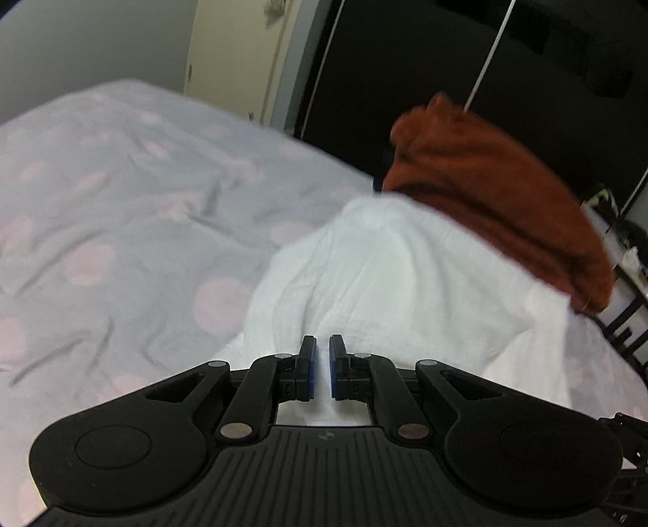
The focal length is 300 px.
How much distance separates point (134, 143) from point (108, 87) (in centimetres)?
53.8

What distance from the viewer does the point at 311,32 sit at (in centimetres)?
116.8

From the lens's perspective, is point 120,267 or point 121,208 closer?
point 120,267

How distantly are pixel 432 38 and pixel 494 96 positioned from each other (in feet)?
1.234

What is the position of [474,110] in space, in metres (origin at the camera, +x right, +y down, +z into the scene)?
(0.650, -0.707, 1.073)

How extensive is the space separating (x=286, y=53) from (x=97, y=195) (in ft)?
4.624

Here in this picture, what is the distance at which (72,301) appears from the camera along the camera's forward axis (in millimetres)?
231

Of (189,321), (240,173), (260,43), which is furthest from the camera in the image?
(260,43)

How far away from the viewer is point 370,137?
4.684 ft

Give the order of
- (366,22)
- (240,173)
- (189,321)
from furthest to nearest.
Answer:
(366,22) → (240,173) → (189,321)

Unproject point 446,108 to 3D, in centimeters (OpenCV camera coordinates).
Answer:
(16.3, -22.0, 34.0)

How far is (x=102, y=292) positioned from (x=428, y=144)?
14.98 inches

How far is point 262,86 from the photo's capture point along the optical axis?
1.458 meters

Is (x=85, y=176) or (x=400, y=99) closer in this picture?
(x=85, y=176)

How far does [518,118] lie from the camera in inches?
38.42

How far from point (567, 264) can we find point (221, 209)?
442mm

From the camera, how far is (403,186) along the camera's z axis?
1.006 ft

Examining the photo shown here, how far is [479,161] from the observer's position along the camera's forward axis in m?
0.262

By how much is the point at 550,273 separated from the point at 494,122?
1.132 metres

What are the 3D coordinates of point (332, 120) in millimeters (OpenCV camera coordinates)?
(30, -810, 1474)

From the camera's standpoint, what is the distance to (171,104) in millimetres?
614

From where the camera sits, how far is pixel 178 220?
352 millimetres

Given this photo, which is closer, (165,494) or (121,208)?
(165,494)
